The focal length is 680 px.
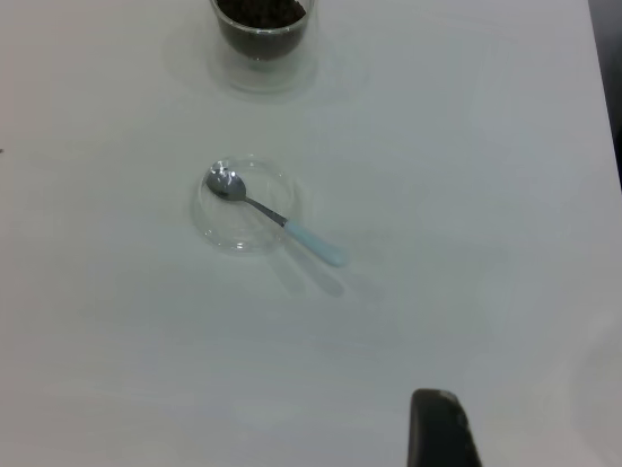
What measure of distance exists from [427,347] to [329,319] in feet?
0.240

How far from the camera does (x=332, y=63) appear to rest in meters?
0.634

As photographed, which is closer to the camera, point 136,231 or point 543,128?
point 136,231

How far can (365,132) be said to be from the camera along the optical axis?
59.4cm

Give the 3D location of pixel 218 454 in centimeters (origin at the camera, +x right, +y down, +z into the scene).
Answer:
(-6.0, 14.3, 44.2)

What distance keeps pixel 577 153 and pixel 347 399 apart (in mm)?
304

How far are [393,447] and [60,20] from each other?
1.555ft

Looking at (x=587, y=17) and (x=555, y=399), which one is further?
(x=587, y=17)

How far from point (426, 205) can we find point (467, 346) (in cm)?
12.3

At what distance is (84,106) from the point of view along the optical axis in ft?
1.909

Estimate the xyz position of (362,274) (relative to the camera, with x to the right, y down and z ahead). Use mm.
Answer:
(39, 31, 521)

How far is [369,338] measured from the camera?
493 millimetres

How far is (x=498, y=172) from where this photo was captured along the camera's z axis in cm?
58.4

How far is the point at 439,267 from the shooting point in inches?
20.86

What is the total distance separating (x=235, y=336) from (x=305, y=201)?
0.130 meters

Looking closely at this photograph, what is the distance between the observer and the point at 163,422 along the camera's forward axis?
44.9 centimetres

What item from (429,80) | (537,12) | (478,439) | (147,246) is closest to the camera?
(478,439)

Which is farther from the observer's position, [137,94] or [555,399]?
[137,94]

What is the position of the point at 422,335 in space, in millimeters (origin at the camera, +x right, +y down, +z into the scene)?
(81, 74, 499)

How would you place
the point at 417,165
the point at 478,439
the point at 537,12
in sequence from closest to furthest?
the point at 478,439 < the point at 417,165 < the point at 537,12

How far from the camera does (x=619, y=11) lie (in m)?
0.909

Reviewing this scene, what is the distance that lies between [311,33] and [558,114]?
0.236 meters

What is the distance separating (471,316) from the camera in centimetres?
51.0
